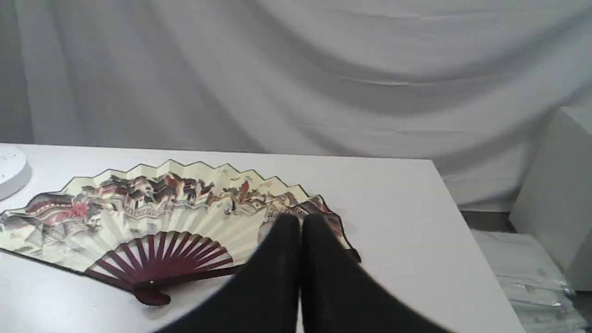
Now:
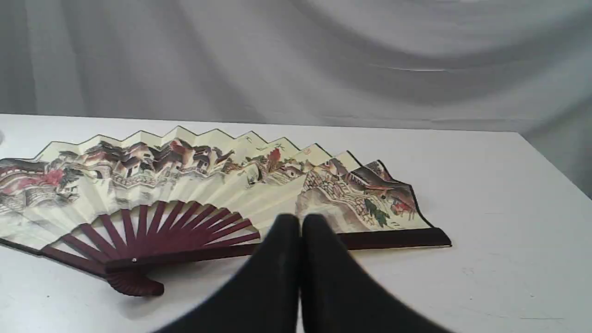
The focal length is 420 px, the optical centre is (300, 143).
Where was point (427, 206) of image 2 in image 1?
[351, 232]
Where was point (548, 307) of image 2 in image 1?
[413, 306]
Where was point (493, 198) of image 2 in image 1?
[398, 223]
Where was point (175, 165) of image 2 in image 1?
[170, 198]
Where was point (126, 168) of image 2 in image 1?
[133, 200]
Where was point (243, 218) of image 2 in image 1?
[221, 246]
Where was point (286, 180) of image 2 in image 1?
[253, 210]
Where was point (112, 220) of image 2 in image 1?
[129, 246]
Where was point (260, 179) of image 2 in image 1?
[233, 210]
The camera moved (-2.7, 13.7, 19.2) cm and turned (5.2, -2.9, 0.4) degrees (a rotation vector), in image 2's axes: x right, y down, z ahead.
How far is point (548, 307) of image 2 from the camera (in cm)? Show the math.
Same point in image 1: (413, 306)
Lens distortion: small
Corrected for the turn = (413, 306) rotated by (-5.2, 2.9, -0.4) degrees = (443, 354)
Parallax in x = 443 - 548 = -105 px
Pixels from centre = 443 - 300 = 143 px
Depth = (focal length * move right - pixels from centre * move ahead) / parallax = (420 * (-2.7) - 143 * 19.2) / (-105) = (-1134 - 2745.6) / (-105) = -3879.6 / (-105) = 36.9 cm
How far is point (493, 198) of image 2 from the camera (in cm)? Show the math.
Same point in image 1: (398, 223)
Lens distortion: small
Corrected for the turn = (398, 223) rotated by (-5.2, 2.9, -0.4) degrees = (424, 264)
Parallax in x = 424 - 493 = -69 px
Pixels from centre = 424 - 300 = 124 px
Depth = (focal length * move right - pixels from centre * move ahead) / parallax = (420 * (-2.7) - 124 * 19.2) / (-69) = (-1134 - 2380.8) / (-69) = -3514.8 / (-69) = 50.9 cm
